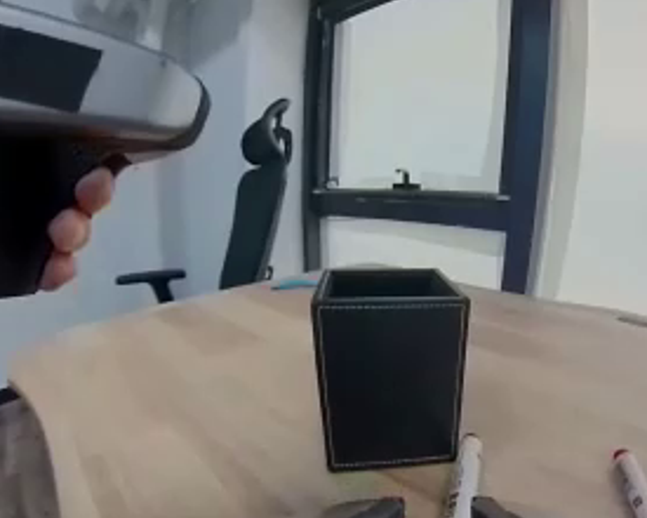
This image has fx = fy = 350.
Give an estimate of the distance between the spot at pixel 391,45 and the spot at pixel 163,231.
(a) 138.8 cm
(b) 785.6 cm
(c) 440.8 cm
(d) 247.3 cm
a
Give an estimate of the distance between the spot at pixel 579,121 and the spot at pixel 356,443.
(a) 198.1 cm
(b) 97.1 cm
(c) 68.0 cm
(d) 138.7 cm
b
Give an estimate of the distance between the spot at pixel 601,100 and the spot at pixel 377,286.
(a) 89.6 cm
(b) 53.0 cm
a
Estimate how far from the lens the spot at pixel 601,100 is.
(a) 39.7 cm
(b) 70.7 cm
b
